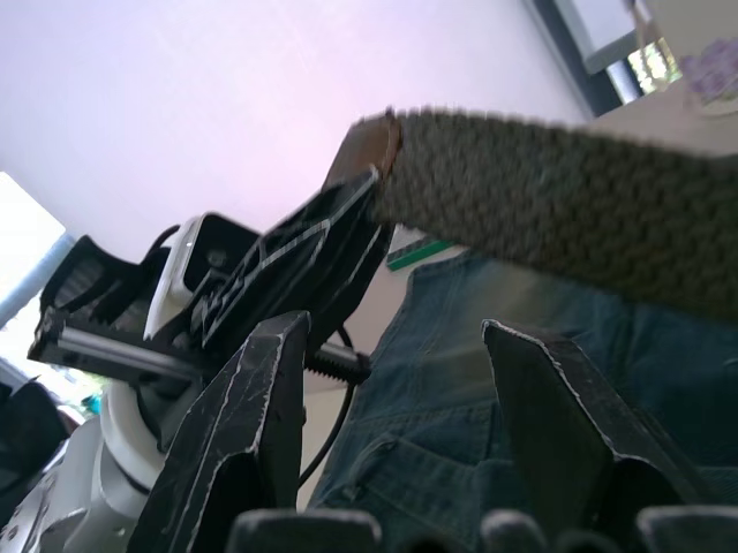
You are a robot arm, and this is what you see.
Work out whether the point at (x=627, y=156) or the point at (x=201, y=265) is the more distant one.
the point at (x=201, y=265)
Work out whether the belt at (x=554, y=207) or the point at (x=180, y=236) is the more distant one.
the point at (x=180, y=236)
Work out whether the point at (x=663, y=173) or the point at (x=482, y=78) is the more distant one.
the point at (x=482, y=78)
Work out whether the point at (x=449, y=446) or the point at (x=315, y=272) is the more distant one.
the point at (x=449, y=446)
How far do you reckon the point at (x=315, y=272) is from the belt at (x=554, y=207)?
around 6.1 centimeters
